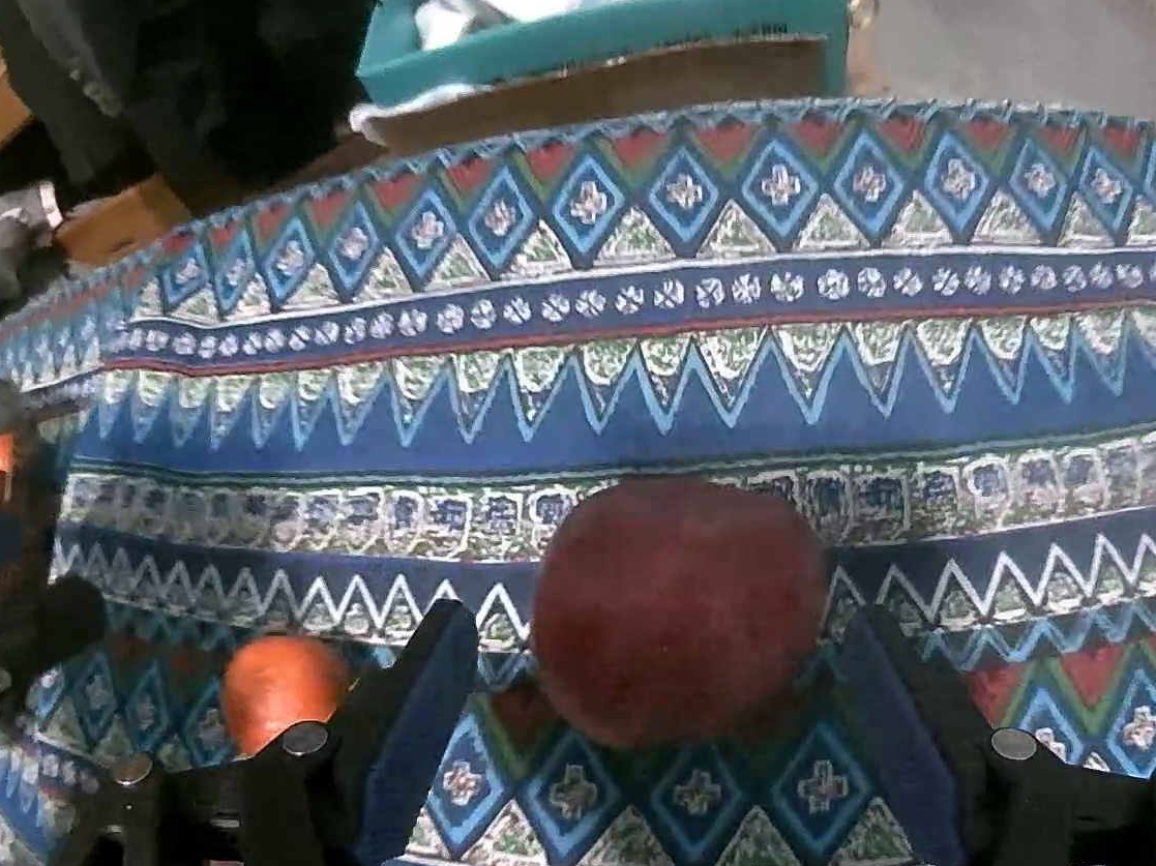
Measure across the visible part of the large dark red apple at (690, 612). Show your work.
True size ≈ 6.6 cm
Opposite edges: (532, 612), (826, 612)
Apparent size = 826 - 532 = 294 px
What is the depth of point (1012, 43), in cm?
80.3
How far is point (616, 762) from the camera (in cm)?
17.4
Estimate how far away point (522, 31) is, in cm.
34.1
